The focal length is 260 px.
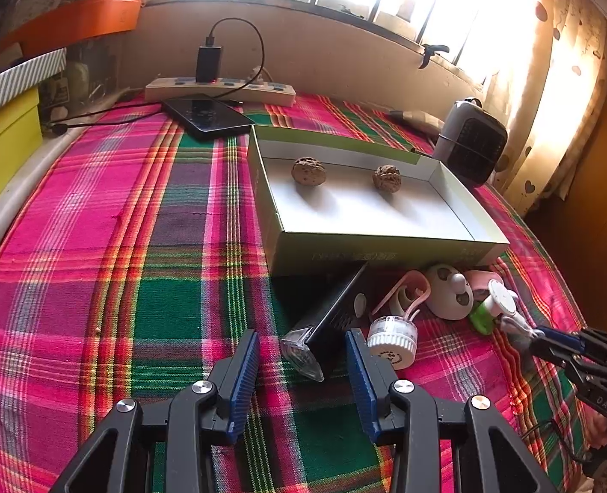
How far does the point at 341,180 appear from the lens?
0.256 metres

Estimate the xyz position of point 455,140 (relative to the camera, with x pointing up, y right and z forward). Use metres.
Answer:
(0.167, 0.229, 0.329)

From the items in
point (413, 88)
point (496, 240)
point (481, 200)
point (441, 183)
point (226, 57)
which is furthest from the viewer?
point (413, 88)

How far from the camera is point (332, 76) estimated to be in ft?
1.727

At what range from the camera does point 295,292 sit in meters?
0.153

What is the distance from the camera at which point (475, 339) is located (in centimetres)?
16.1

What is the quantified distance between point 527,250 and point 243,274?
0.429 metres

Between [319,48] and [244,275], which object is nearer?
[244,275]

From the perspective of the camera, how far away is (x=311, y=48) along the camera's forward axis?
468mm

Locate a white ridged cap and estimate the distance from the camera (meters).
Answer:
(391, 336), 0.118 meters

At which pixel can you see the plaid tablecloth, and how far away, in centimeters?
(100, 244), 13.8 centimeters

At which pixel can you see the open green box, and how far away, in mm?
[386,253], 166 mm

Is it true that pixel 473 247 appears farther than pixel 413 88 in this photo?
No

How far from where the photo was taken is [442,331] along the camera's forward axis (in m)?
0.160

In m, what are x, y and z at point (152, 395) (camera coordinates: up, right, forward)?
(-0.067, -0.070, 0.092)

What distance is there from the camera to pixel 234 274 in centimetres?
15.1

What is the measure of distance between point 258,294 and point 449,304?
129mm

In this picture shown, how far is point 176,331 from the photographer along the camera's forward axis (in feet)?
0.387

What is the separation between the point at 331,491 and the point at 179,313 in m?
0.118

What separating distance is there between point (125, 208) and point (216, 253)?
0.087m
